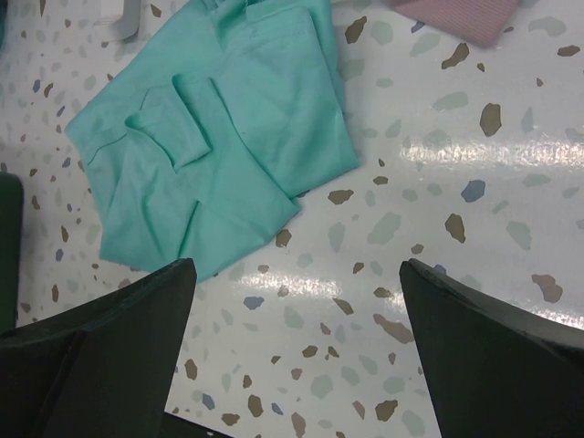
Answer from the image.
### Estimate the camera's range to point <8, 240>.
41.6 cm.

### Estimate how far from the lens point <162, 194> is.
30.8 cm.

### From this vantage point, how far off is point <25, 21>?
41.3 cm.

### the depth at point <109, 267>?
37.0 cm.

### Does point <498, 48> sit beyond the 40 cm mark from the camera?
No.

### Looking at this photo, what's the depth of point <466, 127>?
23.1 cm.

